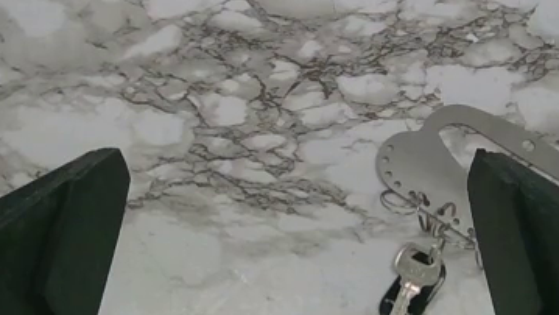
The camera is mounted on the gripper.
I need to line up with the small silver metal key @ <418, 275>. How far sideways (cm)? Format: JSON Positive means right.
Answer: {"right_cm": 6.0}
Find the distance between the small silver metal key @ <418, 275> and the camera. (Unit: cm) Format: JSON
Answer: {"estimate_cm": 34.6}
